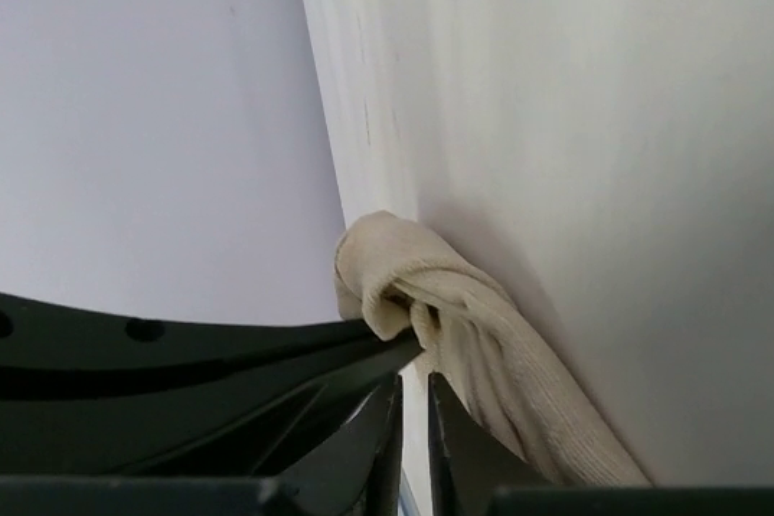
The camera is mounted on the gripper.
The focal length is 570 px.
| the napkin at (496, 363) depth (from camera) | 12.8 cm |
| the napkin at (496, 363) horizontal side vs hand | right |
